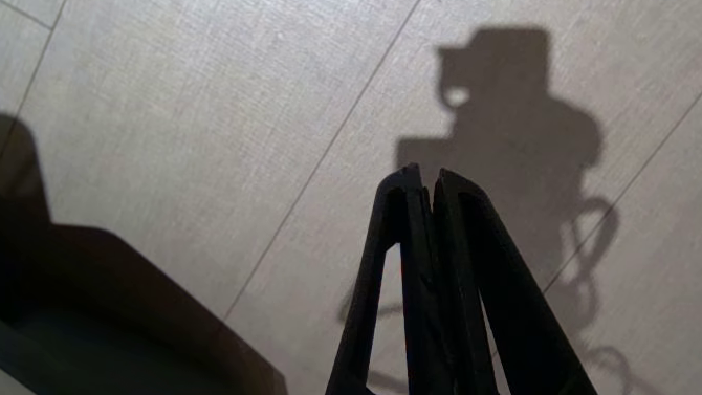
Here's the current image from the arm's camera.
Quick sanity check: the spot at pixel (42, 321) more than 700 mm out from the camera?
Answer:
No
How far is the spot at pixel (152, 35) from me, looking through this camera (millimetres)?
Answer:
Roughly 461 mm.
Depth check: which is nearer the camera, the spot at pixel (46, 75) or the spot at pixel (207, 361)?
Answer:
The spot at pixel (46, 75) is nearer.
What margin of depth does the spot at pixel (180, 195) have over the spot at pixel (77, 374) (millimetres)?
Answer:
142 mm, approximately.
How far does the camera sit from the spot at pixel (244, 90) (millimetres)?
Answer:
472 mm or so.
